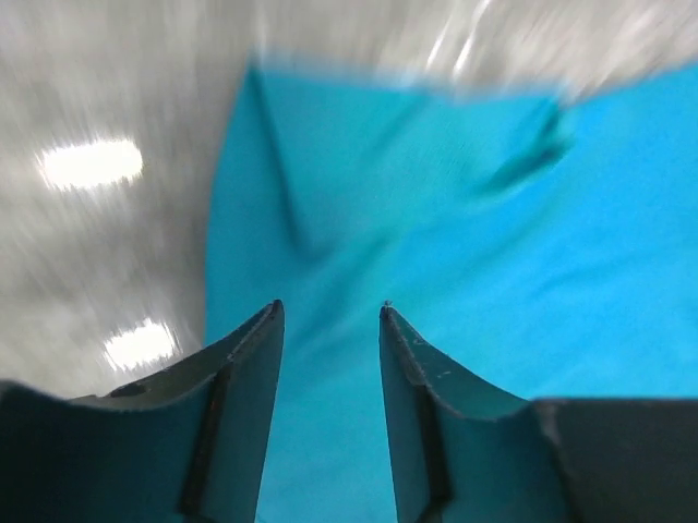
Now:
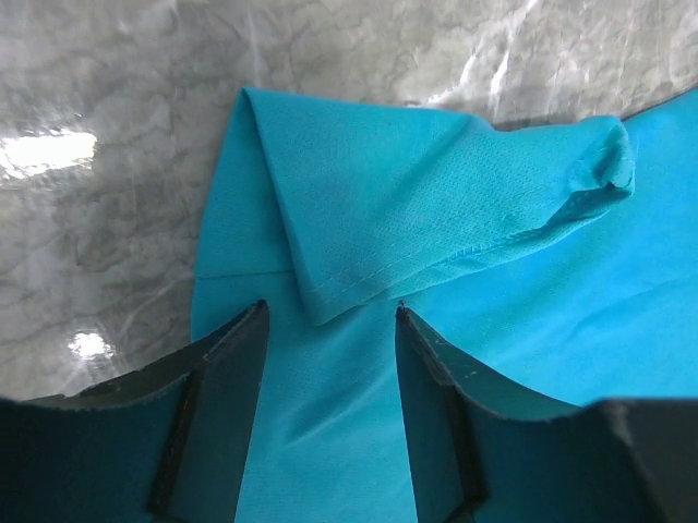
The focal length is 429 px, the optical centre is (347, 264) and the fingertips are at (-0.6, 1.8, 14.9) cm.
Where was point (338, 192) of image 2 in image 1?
[326, 144]
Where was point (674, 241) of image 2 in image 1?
[628, 213]
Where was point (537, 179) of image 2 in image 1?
[486, 136]
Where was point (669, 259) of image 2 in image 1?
[625, 231]
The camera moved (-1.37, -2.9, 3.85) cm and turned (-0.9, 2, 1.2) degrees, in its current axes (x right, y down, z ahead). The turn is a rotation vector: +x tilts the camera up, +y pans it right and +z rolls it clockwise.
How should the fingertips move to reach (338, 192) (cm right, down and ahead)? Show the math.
Match in image 1: (326, 144)
Lens distortion: small
Corrected for the turn = (326, 144) rotated by (0.9, -2, -1.2) degrees = (308, 137)
Shift in y = 137 − 192 = -55 px
Pixels from centre = 137 − 264 = -127 px
Depth = (focal length × move down − pixels from centre × move ahead) / shift = (429 × (-2.9) − (-127) × 3.85) / (-55) = (-1244.1 − (-488.95)) / (-55) = -755.15 / (-55) = 13.7 cm
Right of the camera = (x − centre x) × depth / focal length = (338 − 347) × 13.7 / 429 = -0.3 cm
Down from the camera = (y − centre y) × depth / focal length = (192 − 264) × 13.7 / 429 = -2.3 cm
Offset = (right, down, depth) − fingertips = (-0.3, -2.3, 13.7) − (-0.6, 1.8, 14.9) = (0.3, -4.1, -1.2) cm
Would closing now pinch that exact spot? no
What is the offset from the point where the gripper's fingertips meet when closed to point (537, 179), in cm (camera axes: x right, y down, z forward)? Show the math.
Match in image 1: (486, 136)
Lens distortion: small
Corrected for the turn = (486, 136) rotated by (0.9, -2, -1.2) degrees = (468, 127)
Shift in x = 468 − 537 = -69 px
Pixels from centre = 468 − 347 = 121 px
Depth = (focal length × move right − pixels from centre × move ahead) / shift = (429 × (-1.37) − 121 × 3.85) / (-69) = (-587.73 − 465.85) / (-69) = -1053.58 / (-69) = 15.3 cm
Right of the camera = (x − centre x) × depth / focal length = (537 − 347) × 15.3 / 429 = 6.8 cm
Down from the camera = (y − centre y) × depth / focal length = (179 − 264) × 15.3 / 429 = -3.0 cm
Offset = (right, down, depth) − fingertips = (6.8, -3.0, 15.3) − (-0.6, 1.8, 14.9) = (7.4, -4.8, 0.4) cm
Would closing now pinch that exact spot? no
